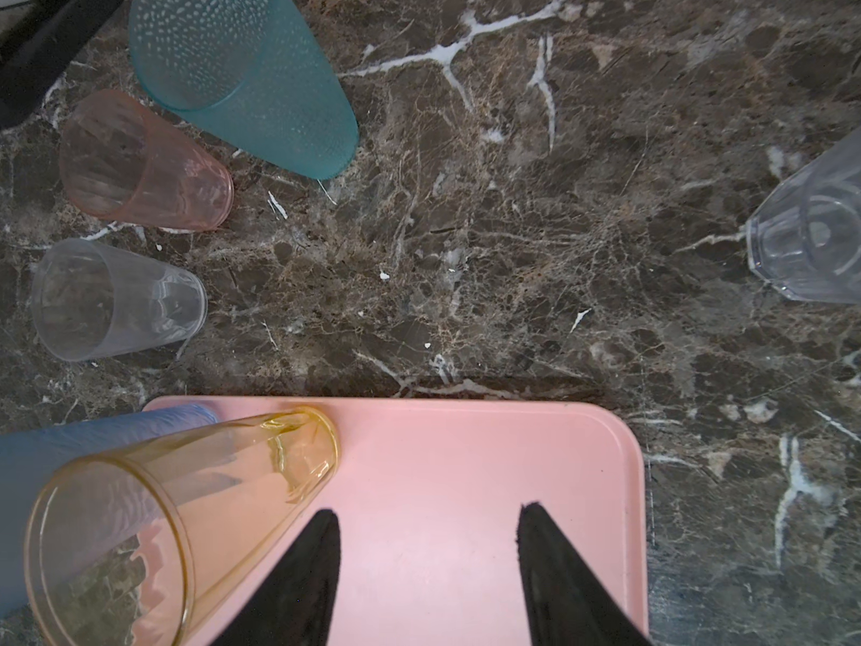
If the teal tumbler @ 249,84 were slid straight up to the top edge of the photo, would it still be in the right half?
no
Is the horizontal gap from the teal tumbler @ 249,84 to the right edge bigger than half the image width?
yes
